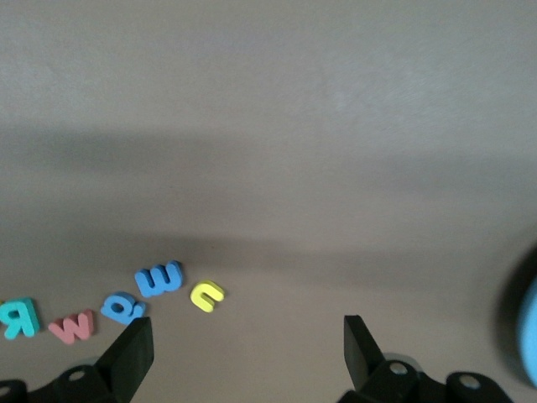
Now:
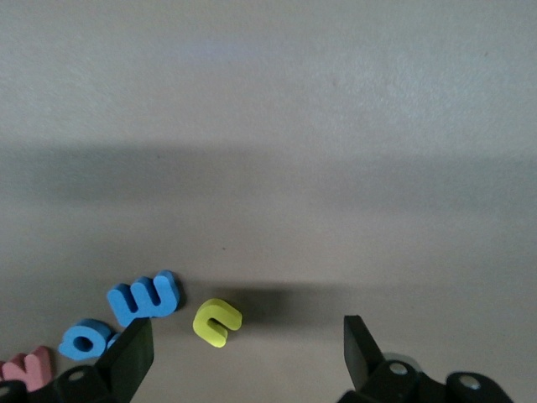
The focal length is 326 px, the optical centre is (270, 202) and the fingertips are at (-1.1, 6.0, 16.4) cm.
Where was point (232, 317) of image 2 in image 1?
[218, 292]
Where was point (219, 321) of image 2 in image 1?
[208, 295]
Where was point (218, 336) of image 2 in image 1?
[208, 304]
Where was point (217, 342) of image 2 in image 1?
[207, 308]
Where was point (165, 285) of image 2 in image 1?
[173, 271]
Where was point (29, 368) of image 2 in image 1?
[81, 323]
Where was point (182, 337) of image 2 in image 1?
[183, 304]
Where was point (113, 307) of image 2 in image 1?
[138, 284]
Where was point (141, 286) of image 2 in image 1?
[157, 270]
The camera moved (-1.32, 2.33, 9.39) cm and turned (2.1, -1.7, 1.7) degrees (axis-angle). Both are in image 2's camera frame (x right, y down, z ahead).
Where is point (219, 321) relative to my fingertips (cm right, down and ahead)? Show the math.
Match in image 1: (208, 295)
Lens distortion: small
Corrected for the turn = (208, 295) rotated by (-2.1, 1.7, -1.7) degrees = (220, 309)
Disparity in y = 309 - 321 = -12 px
Pixels from centre = 309 - 202 = 107 px
Depth = (focal length × move down - pixels from centre × move ahead) / disparity = (326 × 2.33 - 107 × 9.39) / (-12) = (759.58 - 1004.73) / (-12) = -245.15 / (-12) = 20.4 cm
Right of the camera = (x - centre x) × depth / focal length = (219 - 270) × 20.4 / 326 = -3.2 cm
Down from the camera = (y - centre y) × depth / focal length = (321 - 202) × 20.4 / 326 = 7.4 cm
From the fingertips = (right, down, depth) - fingertips = (-3.2, 7.4, 20.4) - (-1.1, 6.0, 16.4) = (-2.1, 1.4, 4.0) cm
Between the fingers? no
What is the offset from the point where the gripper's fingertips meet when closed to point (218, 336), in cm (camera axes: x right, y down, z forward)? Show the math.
Match in image 1: (208, 304)
Lens distortion: small
Corrected for the turn = (208, 304) rotated by (-2.1, 1.7, -1.7) degrees = (221, 318)
Disparity in y = 318 - 336 = -18 px
Pixels from centre = 318 - 202 = 116 px
Depth = (focal length × move down - pixels from centre × move ahead) / disparity = (326 × 2.33 - 116 × 9.39) / (-18) = (759.58 - 1089.24) / (-18) = -329.66 / (-18) = 18.3 cm
Right of the camera = (x - centre x) × depth / focal length = (218 - 270) × 18.3 / 326 = -2.9 cm
Down from the camera = (y - centre y) × depth / focal length = (336 - 202) × 18.3 / 326 = 7.5 cm
From the fingertips = (right, down, depth) - fingertips = (-2.9, 7.5, 18.3) - (-1.1, 6.0, 16.4) = (-1.8, 1.5, 1.9) cm
Between the fingers? no
